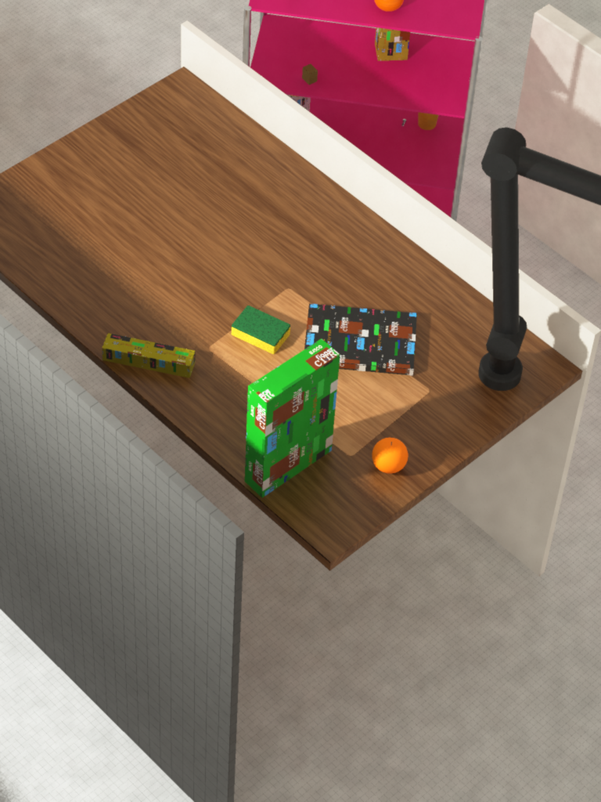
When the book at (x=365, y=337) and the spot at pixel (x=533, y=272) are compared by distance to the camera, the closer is the book at (x=365, y=337).
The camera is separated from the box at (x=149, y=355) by 4.4 metres.
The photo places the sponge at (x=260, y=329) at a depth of 4.5 metres.
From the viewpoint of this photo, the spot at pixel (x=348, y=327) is 4.5 metres away.
